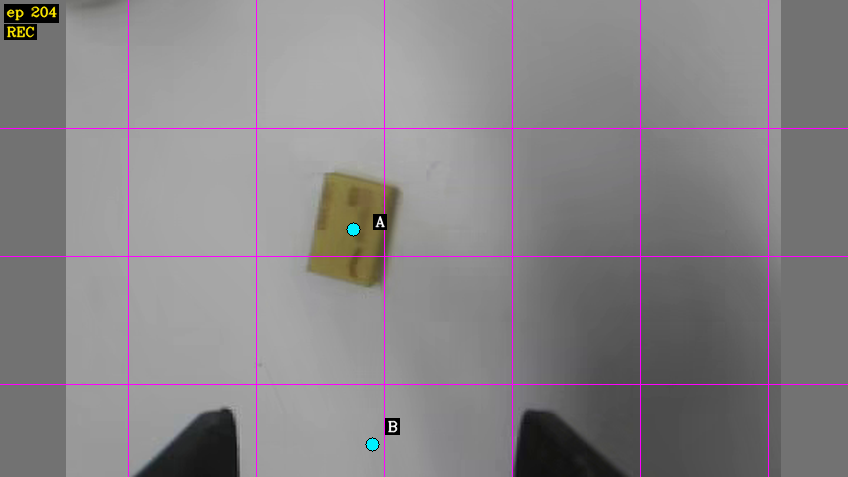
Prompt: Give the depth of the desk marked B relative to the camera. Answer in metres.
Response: 0.230

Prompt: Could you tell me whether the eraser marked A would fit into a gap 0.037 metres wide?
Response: Yes.

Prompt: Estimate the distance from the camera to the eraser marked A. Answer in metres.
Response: 0.213

